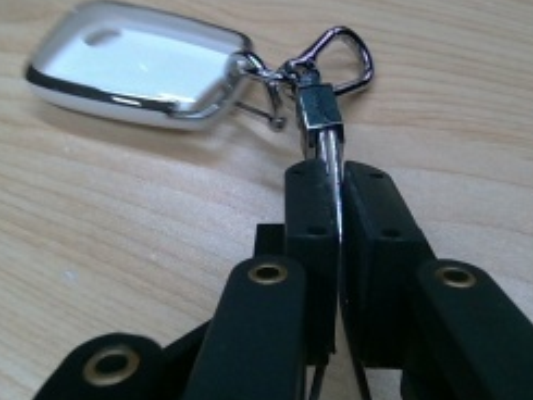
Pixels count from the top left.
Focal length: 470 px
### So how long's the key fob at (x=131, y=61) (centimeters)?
It's about 6.8 centimeters long.

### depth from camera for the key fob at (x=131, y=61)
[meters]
The key fob at (x=131, y=61) sits about 0.151 meters away.

